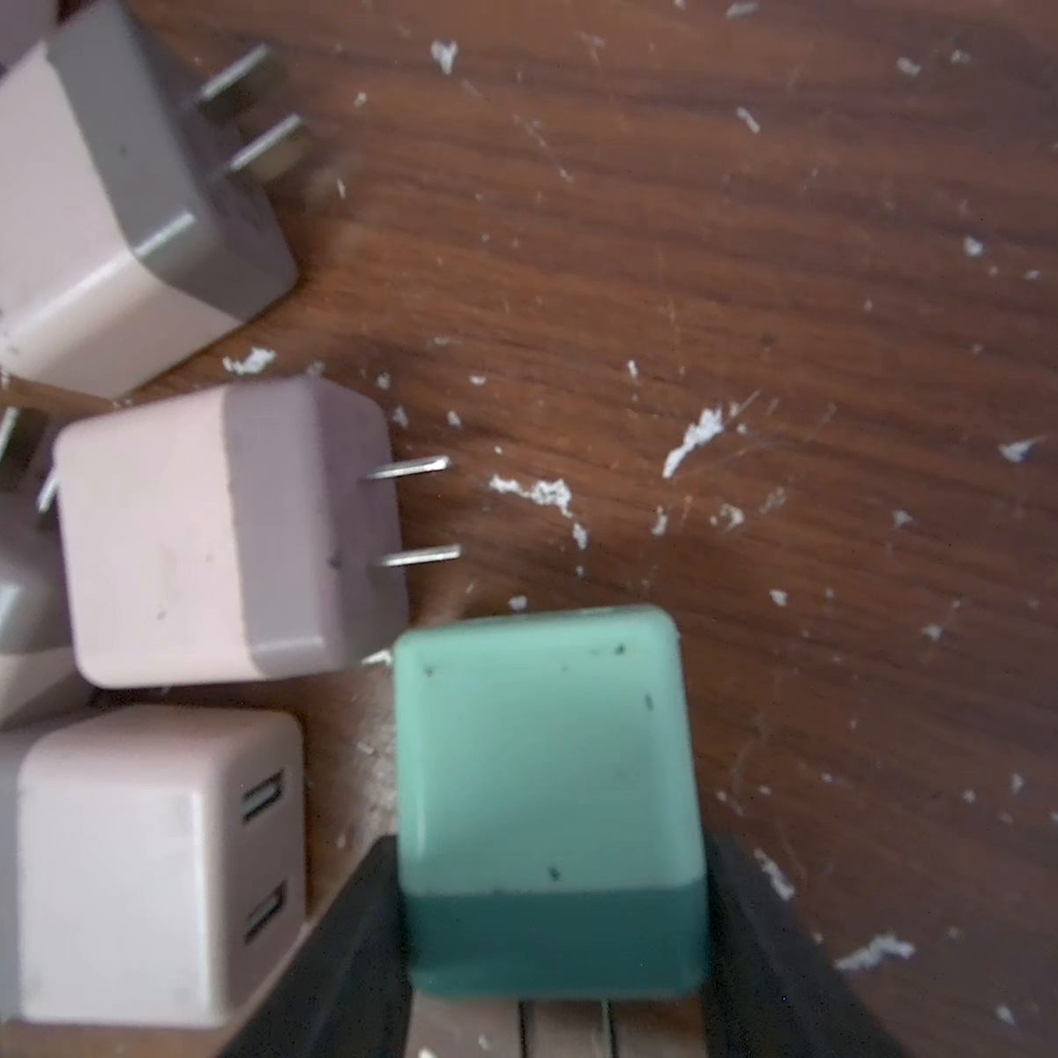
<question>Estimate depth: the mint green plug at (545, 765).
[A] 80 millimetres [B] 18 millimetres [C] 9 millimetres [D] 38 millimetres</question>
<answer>A</answer>
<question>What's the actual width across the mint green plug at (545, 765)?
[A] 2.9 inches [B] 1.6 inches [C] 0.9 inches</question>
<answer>B</answer>
